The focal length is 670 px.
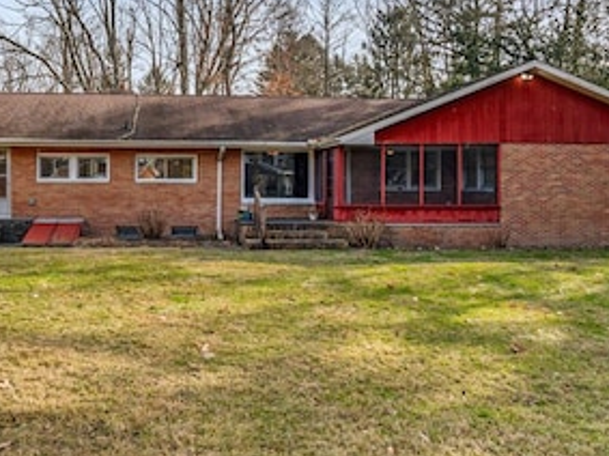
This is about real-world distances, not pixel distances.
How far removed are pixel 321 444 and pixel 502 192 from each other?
13461mm

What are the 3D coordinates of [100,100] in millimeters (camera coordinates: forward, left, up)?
(19899, 6325, 3952)

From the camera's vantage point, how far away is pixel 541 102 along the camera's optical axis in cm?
1684

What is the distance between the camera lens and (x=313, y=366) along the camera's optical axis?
6.14 meters

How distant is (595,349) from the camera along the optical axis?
7.25m

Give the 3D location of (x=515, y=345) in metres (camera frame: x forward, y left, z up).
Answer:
(7.24, -2.04, -1.14)

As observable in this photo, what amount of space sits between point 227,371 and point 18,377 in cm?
175

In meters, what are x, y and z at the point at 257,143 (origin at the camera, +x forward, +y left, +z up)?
(17.50, 1.28, 2.23)

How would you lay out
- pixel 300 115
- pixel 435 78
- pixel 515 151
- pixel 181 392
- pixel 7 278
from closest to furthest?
pixel 181 392, pixel 7 278, pixel 515 151, pixel 300 115, pixel 435 78

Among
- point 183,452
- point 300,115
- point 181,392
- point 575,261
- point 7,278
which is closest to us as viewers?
point 183,452

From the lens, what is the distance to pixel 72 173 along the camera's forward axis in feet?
55.8

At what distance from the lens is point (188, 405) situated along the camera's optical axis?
499 centimetres

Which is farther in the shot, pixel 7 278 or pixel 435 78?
pixel 435 78

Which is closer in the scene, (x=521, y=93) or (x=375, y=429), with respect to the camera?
(x=375, y=429)

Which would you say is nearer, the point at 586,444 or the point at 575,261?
the point at 586,444

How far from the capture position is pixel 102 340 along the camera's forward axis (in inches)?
261

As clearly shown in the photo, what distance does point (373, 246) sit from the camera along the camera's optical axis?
1604 centimetres

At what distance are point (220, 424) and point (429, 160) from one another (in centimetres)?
1680

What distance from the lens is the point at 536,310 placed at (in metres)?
9.05

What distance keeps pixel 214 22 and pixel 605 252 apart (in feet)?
66.1

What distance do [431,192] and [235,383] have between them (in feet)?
51.5

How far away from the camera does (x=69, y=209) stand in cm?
1690

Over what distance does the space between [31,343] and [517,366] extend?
454 cm
